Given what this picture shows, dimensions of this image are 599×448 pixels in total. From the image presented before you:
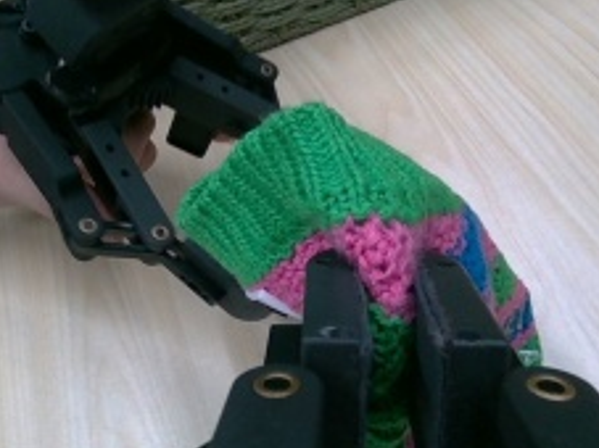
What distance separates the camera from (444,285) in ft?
0.291

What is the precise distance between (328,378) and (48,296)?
24.9cm

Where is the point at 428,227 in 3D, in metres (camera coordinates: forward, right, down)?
(0.113, 0.026, 0.001)

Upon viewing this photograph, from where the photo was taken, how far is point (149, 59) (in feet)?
0.709

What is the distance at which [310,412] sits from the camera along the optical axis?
0.063m

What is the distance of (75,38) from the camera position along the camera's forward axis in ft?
0.599

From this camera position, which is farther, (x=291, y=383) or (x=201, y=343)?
(x=201, y=343)

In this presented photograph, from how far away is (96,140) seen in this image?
0.646ft

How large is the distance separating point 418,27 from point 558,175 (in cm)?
13.7

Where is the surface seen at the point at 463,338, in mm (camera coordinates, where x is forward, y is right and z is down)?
(73, 21, 15)

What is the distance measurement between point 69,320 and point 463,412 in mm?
243

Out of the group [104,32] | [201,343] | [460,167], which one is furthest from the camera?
[460,167]

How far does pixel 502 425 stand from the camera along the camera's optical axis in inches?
2.61

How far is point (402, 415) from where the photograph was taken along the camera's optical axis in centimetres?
9.2

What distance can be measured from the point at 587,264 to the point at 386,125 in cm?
12.6

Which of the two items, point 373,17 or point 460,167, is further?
point 373,17

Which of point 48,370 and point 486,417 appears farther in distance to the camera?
point 48,370

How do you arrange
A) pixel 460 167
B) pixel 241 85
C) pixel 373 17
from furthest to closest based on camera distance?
pixel 373 17, pixel 460 167, pixel 241 85

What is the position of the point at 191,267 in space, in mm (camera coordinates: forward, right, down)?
(198, -37, 15)

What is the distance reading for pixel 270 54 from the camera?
366 mm

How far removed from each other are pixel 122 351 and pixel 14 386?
0.051 m

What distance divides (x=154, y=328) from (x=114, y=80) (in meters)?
0.117

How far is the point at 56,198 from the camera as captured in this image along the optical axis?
0.189 meters
